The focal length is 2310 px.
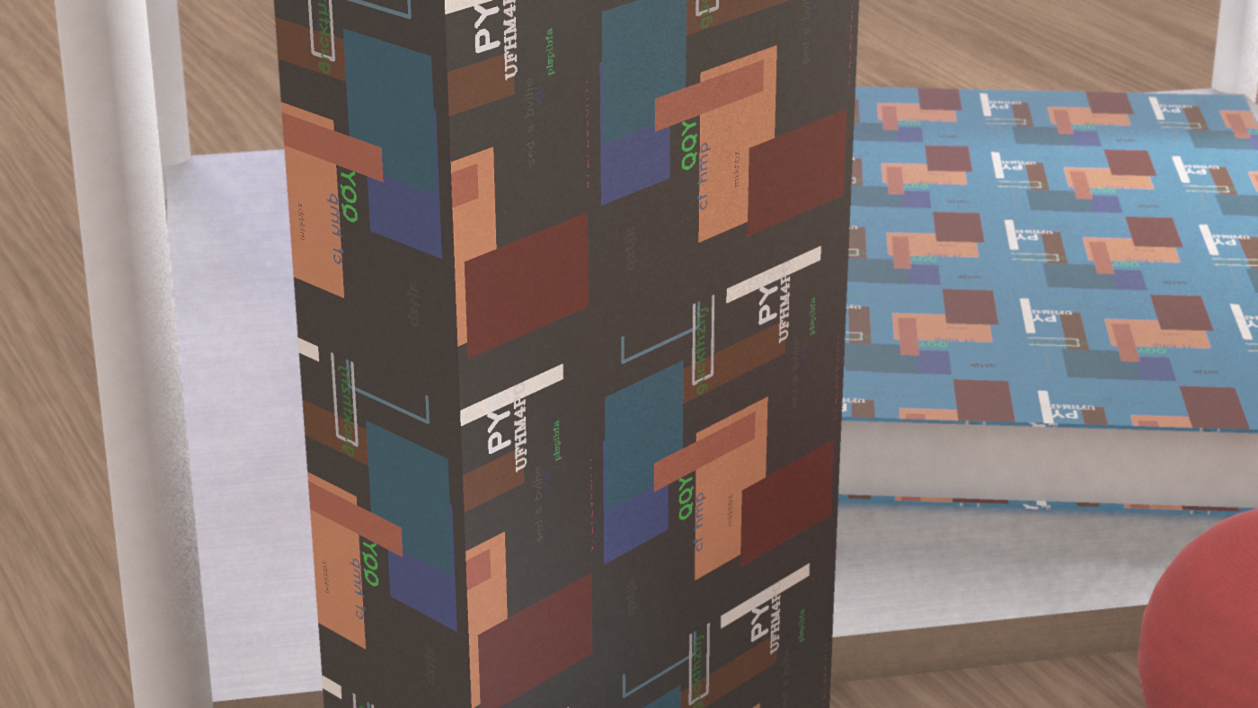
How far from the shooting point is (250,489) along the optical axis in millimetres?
533

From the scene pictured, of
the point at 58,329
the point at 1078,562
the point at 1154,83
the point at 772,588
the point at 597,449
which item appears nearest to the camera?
the point at 597,449

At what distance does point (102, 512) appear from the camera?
546mm

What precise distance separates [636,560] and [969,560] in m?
0.146

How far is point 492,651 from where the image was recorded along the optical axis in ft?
1.169

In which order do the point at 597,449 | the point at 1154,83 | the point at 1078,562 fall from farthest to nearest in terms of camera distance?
the point at 1154,83, the point at 1078,562, the point at 597,449

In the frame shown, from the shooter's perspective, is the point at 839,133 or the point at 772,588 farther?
the point at 772,588

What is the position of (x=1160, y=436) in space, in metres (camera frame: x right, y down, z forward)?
(0.119, 0.018, 0.516)

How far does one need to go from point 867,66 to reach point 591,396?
0.506 m

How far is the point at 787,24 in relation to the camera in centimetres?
36.4

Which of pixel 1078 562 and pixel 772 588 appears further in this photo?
pixel 1078 562

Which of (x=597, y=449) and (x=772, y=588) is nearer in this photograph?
(x=597, y=449)

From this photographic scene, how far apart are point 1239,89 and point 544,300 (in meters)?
0.495

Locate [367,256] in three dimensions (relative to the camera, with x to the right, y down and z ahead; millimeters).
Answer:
(-38, -14, 338)

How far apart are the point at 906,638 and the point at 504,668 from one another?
142mm

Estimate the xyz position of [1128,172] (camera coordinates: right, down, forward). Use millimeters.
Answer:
(141, -51, 653)

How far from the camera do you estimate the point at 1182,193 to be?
2.094 ft

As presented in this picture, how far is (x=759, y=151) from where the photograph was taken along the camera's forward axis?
14.52 inches

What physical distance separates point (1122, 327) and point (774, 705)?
0.181 meters

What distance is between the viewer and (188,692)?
0.445 m

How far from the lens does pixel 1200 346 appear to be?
0.550 metres

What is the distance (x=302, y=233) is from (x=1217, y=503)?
0.257 m

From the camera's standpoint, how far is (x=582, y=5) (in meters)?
0.328
